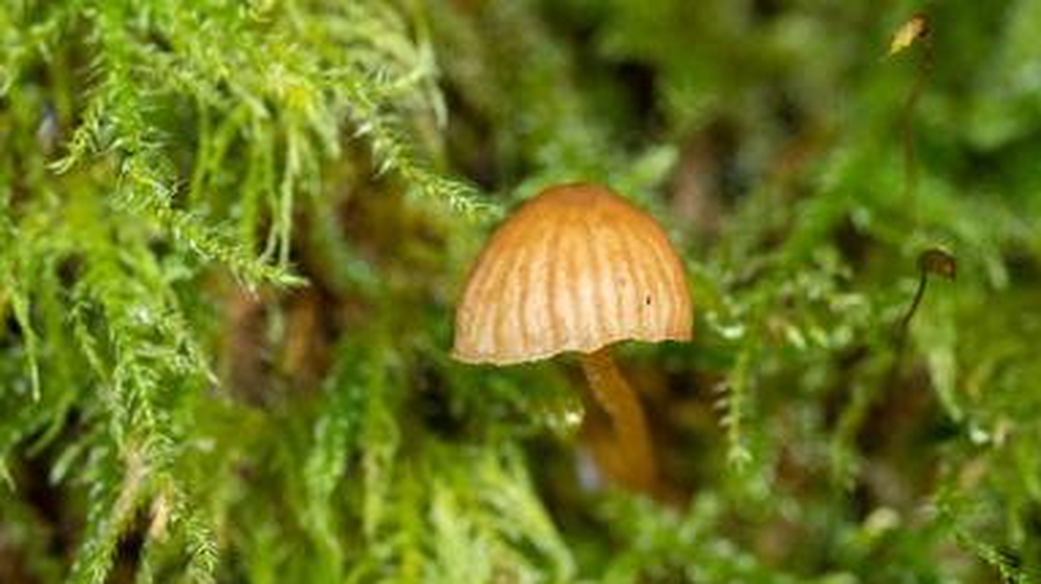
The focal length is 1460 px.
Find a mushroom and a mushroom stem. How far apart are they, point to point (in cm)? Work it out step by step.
Mushroom: at (577, 302), depth ≈ 6.1 cm
Mushroom stem: at (621, 422), depth ≈ 7.2 cm
Offset across the image ≈ 0.6 cm
Depth offset = 7.2 − 6.1 = 1.1 cm
Total distance = √(offset across the image² + depth offset²) = √(0.6² + 1.1²) = 1.3 cm
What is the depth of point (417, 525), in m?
0.072
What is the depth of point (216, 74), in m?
0.067
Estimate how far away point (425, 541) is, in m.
0.072
